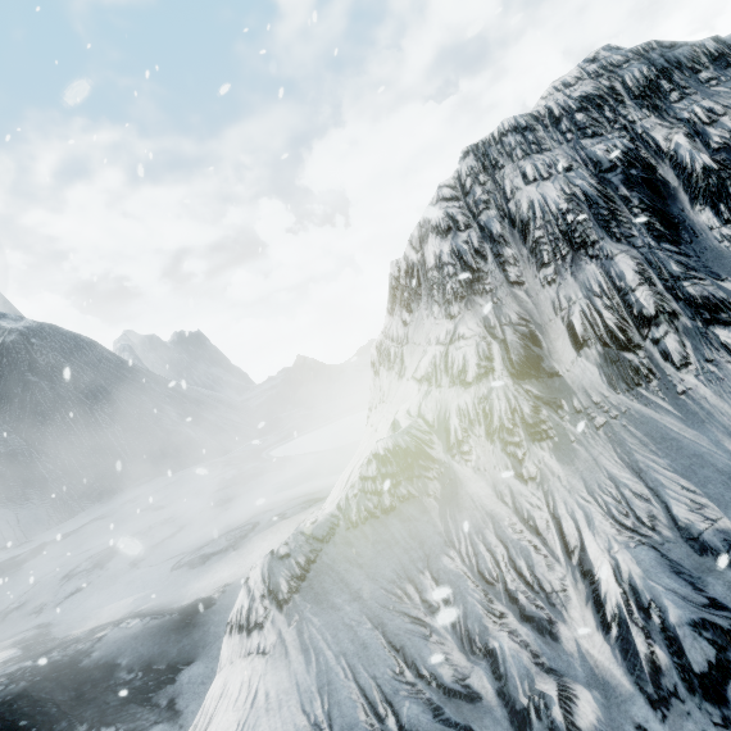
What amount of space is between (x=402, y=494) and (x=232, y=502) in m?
8.18

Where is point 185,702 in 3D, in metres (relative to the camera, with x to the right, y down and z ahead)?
(-1.50, 2.81, 3.41)

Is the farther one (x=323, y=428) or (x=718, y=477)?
(x=323, y=428)

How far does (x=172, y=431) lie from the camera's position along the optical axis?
70.1ft

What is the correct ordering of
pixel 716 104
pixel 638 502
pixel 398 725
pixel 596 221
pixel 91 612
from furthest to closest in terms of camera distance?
pixel 91 612 > pixel 716 104 > pixel 596 221 > pixel 638 502 > pixel 398 725

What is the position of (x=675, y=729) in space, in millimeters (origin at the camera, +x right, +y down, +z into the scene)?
(1435, 1685, 1921)

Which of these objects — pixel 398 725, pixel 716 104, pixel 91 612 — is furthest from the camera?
pixel 91 612

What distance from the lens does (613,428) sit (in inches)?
132

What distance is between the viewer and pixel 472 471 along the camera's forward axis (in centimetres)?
354

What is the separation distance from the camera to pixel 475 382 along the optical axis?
4.03 metres

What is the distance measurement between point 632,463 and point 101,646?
17.7ft

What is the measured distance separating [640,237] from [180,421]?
2285cm

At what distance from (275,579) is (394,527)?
3.22ft

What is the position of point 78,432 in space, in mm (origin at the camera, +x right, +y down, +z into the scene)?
(-13511, 3174, 19227)

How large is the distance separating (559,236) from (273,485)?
9.06 m

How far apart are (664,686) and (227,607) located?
13.9 feet

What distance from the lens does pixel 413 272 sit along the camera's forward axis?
5.81 meters

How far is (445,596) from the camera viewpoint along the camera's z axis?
265 cm

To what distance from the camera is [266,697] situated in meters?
2.32

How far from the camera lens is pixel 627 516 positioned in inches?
110

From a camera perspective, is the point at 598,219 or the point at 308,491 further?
the point at 308,491

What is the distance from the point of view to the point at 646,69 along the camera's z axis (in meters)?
5.35

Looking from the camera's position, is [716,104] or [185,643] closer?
[185,643]
